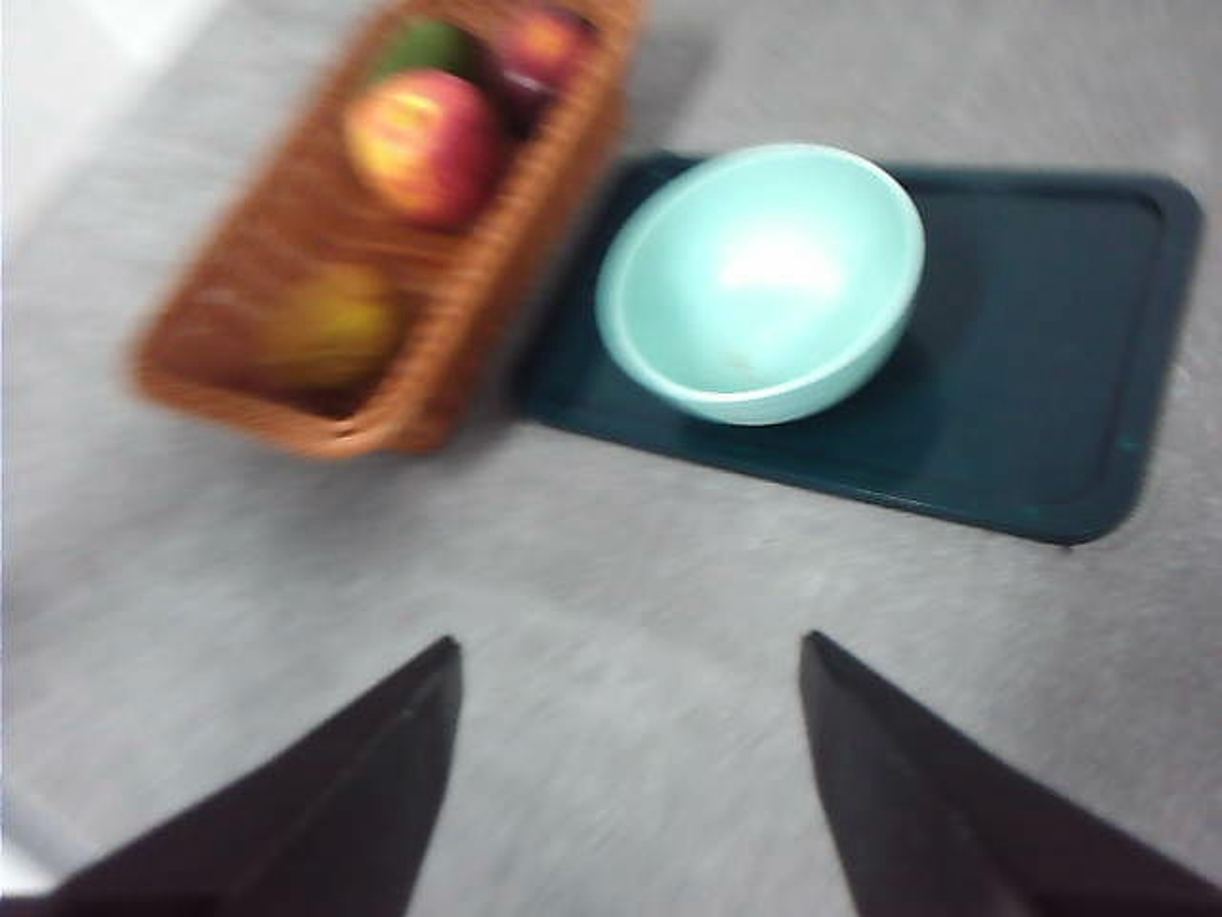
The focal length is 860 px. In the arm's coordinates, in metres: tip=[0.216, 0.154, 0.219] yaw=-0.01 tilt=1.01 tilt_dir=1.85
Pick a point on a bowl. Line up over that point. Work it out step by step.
Bowl: at (757, 285)
Spot straight below the gripper: (877, 862)
Error right in the image ~ -0.015 m
Error up in the image ~ 0.237 m
Image right, in the arm's axes = (cos(yaw), sin(yaw)) = (cos(-0.01), sin(-0.01)) = (1.000, -0.010)
Image up, in the arm's axes = (-sin(yaw), cos(yaw)) = (0.010, 1.000)
Move = error right * image right + error up * image up = -0.015 * (1.000, -0.010) + 0.237 * (0.010, 1.000) = (-0.013, 0.237) m
Target = tip + move = (0.216, 0.154) + (-0.013, 0.237) = (0.203, 0.391) m
Distance to move = sqrt((-0.013)**2 + 0.237**2) = 0.237 m
Lined up before the move (within 0.02 m)? 0.237 >= 0.02, so no
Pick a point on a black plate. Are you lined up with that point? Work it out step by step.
Black plate: at (1007, 415)
Spot straight below the gripper: (877, 862)
Error right in the image ~ 0.071 m
Error up in the image ~ 0.150 m
Image right, in the arm's axes = (cos(yaw), sin(yaw)) = (cos(-0.01), sin(-0.01)) = (1.000, -0.010)
Image up, in the arm's axes = (-sin(yaw), cos(yaw)) = (0.010, 1.000)
Move = error right * image right + error up * image up = 0.071 * (1.000, -0.010) + 0.150 * (0.010, 1.000) = (0.072, 0.149) m
Target = tip + move = (0.216, 0.154) + (0.072, 0.149) = (0.288, 0.303) m
Distance to move = sqrt(0.072**2 + 0.149**2) = 0.165 m
Lined up (within 0.02 m)? 0.165 >= 0.02, so no
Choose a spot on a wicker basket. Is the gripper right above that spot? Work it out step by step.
Wicker basket: at (302, 214)
Spot straight below the gripper: (877, 862)
Error right in the image ~ -0.262 m
Error up in the image ~ 0.340 m
Image right, in the arm's axes = (cos(yaw), sin(yaw)) = (cos(-0.01), sin(-0.01)) = (1.000, -0.010)
Image up, in the arm's axes = (-sin(yaw), cos(yaw)) = (0.010, 1.000)
Move = error right * image right + error up * image up = -0.262 * (1.000, -0.010) + 0.340 * (0.010, 1.000) = (-0.259, 0.343) m
Target = tip + move = (0.216, 0.154) + (-0.259, 0.343) = (-0.043, 0.497) m
Distance to move = sqrt((-0.259)**2 + 0.343**2) = 0.430 m
Lined up (within 0.02 m)? 0.430 >= 0.02, so no
